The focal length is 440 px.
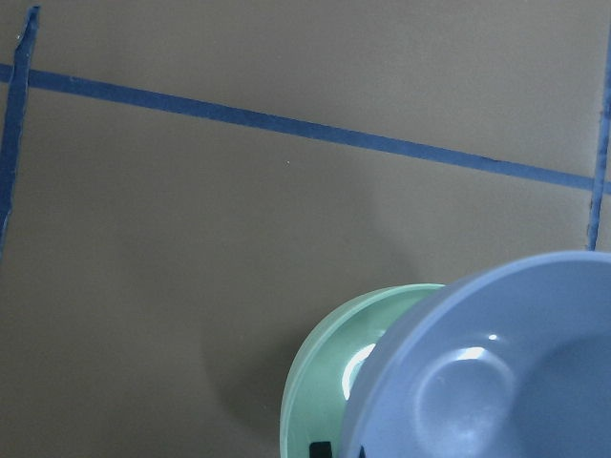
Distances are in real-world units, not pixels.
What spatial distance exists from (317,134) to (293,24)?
0.222ft

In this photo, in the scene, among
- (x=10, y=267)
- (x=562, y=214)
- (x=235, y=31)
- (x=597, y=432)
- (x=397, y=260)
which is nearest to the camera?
(x=597, y=432)

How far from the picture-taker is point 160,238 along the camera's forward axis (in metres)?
0.254

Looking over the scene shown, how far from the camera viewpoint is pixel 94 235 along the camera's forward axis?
246 mm

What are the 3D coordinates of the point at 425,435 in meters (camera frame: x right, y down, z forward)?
(0.054, 0.092, 0.198)

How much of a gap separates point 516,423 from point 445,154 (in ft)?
0.545

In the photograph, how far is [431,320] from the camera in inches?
6.53

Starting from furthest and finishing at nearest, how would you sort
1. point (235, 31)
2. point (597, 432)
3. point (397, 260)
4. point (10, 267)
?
point (397, 260), point (235, 31), point (10, 267), point (597, 432)

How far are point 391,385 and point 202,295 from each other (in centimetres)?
12.2

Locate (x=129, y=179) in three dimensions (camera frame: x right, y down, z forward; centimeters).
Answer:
(-9.9, -2.9, 24.9)

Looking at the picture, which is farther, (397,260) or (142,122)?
(397,260)

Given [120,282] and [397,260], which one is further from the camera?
[397,260]

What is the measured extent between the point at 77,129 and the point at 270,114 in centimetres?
10.8

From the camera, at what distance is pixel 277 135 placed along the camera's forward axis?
0.877 feet

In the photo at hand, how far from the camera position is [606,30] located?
0.323 meters

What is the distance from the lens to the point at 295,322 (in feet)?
0.898

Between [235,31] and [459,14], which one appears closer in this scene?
[235,31]

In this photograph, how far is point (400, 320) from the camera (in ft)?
0.587

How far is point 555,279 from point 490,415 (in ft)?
0.237

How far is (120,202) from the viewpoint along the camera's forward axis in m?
0.249

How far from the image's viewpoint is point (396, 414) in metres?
0.194

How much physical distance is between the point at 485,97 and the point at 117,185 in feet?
0.793

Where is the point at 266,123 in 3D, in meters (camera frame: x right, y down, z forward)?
(-0.023, -0.064, 0.265)
